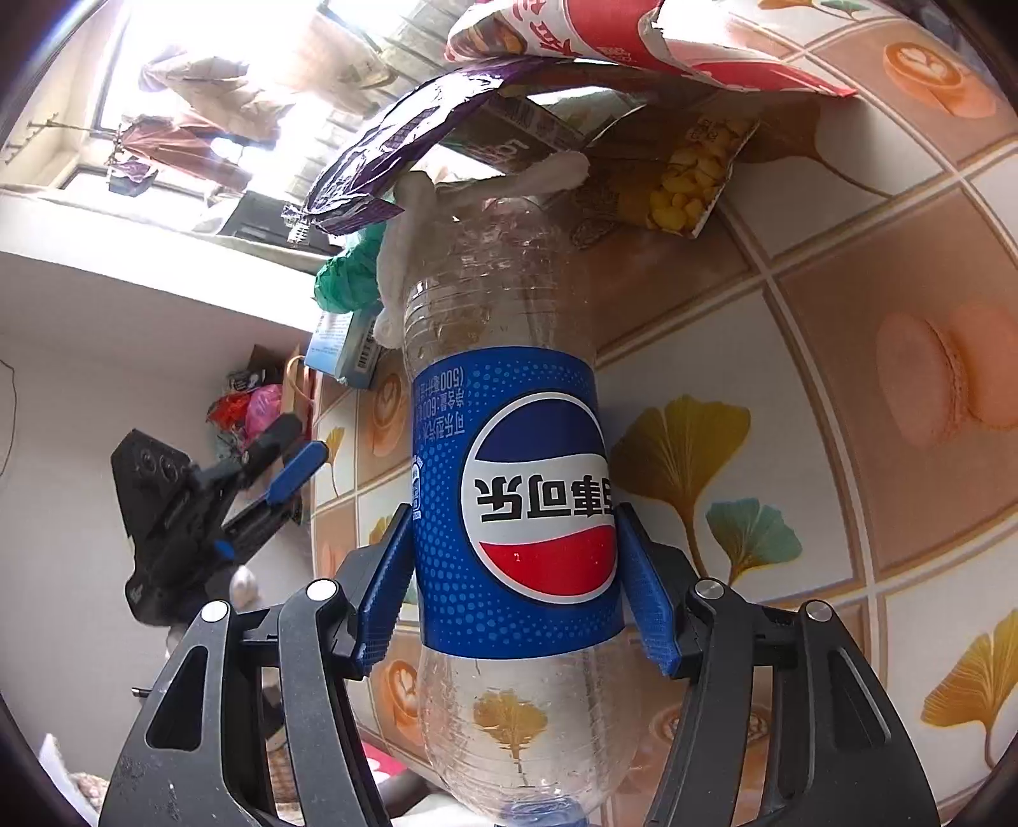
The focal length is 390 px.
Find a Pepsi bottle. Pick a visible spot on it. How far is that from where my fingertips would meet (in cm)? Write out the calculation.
Where the fingertips would meet: pixel (524, 526), depth ≈ 12.9 cm
Pepsi bottle: pixel (528, 699), depth ≈ 13.5 cm
Forward = object depth - fingertip depth = 13.5 - 12.9 = 0.6 cm
Right of the fingertips ≈ 0.2 cm
Down from the fingertips ≈ 8.3 cm
Total distance = √(forward² + right² + down²) = √(0.6² + 0.2² + 8.3²) = 8.3 cm
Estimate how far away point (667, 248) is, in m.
0.130
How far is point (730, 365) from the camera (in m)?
0.107
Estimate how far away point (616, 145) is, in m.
0.145
